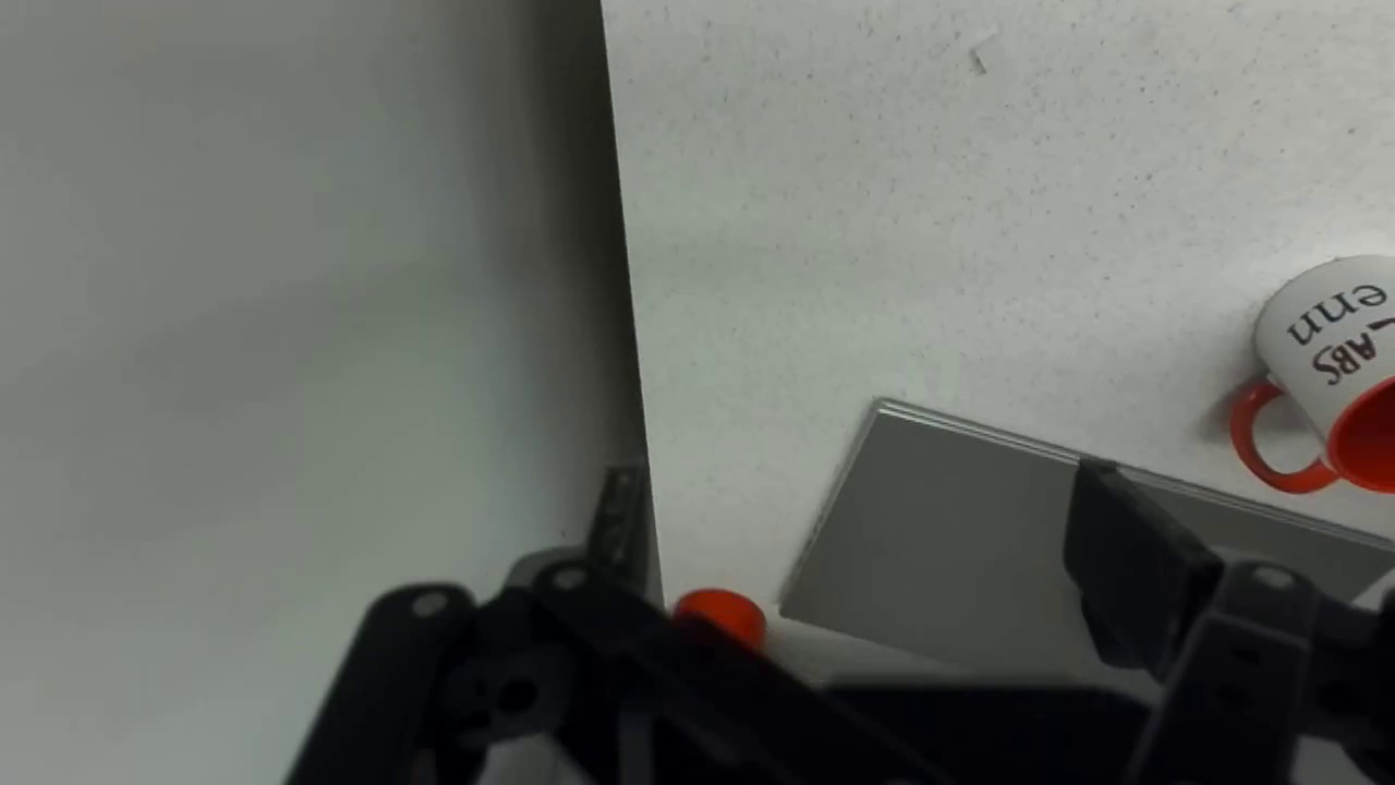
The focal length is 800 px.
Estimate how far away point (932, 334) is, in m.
0.505
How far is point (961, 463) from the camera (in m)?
0.545
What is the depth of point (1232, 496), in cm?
54.0
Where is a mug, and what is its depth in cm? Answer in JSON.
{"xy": [1320, 326], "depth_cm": 41.2}
